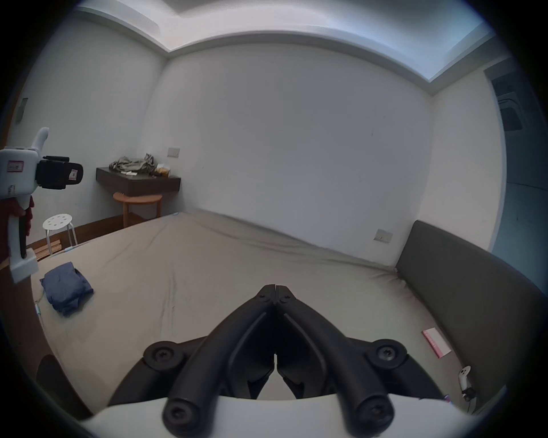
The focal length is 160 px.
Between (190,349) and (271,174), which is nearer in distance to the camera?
(190,349)

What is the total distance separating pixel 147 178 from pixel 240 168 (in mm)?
833

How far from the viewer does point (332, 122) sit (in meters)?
1.11

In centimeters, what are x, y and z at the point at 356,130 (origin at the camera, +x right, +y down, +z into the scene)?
(67.1, -72.5, 108.6)

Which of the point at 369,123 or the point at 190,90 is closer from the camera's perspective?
the point at 369,123

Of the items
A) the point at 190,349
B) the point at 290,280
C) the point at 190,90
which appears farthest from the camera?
the point at 190,90

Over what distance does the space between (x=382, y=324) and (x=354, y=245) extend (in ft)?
2.68

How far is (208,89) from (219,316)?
1.86 m

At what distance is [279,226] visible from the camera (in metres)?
1.38

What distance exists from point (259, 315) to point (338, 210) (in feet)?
4.27

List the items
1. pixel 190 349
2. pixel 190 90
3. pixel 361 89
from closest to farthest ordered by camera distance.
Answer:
pixel 190 349 → pixel 361 89 → pixel 190 90

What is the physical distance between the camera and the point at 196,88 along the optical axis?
4.020ft

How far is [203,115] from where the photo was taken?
4.204 ft

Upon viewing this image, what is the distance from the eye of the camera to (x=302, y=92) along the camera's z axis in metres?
1.09

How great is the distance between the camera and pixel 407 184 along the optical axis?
1083mm

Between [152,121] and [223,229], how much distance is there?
174.0 cm

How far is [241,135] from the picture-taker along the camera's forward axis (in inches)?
49.93

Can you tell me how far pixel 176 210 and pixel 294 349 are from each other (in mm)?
1841

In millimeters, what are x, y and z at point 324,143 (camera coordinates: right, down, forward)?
(406, -608, 1161)

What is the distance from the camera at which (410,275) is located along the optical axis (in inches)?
37.43

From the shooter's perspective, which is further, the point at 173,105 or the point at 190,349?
the point at 173,105

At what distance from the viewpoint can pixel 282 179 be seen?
4.229 ft

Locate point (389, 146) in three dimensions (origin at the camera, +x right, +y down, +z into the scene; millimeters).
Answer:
(977, -611, 1052)
